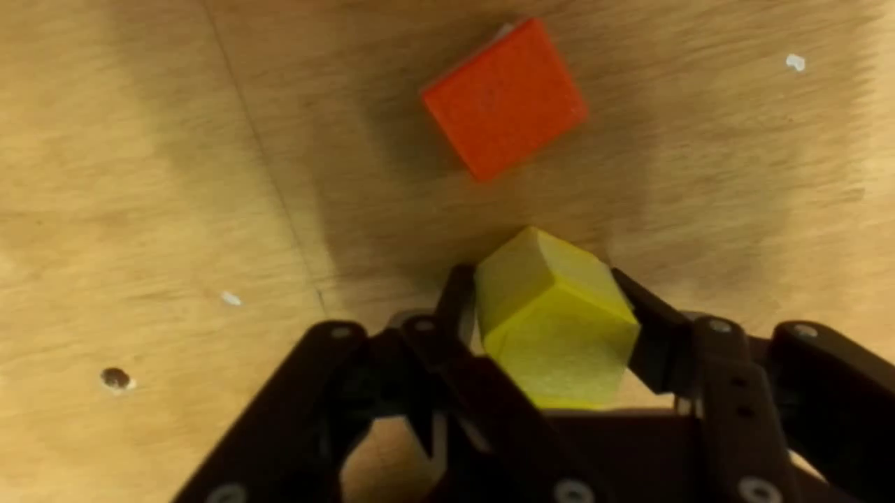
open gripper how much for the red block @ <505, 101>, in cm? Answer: roughly 3.3cm
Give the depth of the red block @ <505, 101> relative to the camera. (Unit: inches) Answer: roughly 4.9in
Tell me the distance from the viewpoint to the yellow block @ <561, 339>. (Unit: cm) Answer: roughly 12.8cm
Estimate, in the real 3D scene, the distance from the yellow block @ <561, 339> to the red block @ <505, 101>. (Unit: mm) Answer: roughly 60mm
